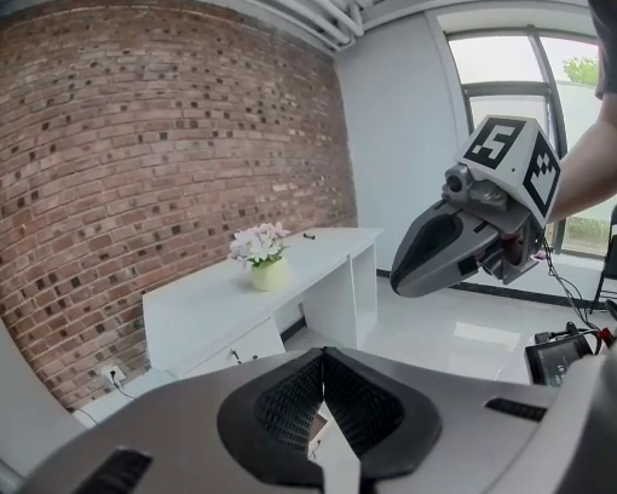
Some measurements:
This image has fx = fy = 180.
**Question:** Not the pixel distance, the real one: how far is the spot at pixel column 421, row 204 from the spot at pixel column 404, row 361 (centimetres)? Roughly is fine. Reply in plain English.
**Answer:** Between the spot at pixel column 421, row 204 and the spot at pixel column 404, row 361, the distance is 138 centimetres.

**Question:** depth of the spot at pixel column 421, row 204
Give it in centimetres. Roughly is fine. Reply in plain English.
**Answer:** The range from the camera to the spot at pixel column 421, row 204 is 155 centimetres.

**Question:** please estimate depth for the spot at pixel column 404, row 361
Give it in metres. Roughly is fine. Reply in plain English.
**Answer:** Measured from the camera, the spot at pixel column 404, row 361 is 0.93 metres away.

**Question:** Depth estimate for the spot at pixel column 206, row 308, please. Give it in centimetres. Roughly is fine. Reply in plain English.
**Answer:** In this image, the depth of the spot at pixel column 206, row 308 is roughly 53 centimetres.

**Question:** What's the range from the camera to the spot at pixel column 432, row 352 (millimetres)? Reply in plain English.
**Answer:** The z-distance from the camera to the spot at pixel column 432, row 352 is 924 millimetres.

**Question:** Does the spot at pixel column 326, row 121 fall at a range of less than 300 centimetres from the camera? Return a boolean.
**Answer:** True

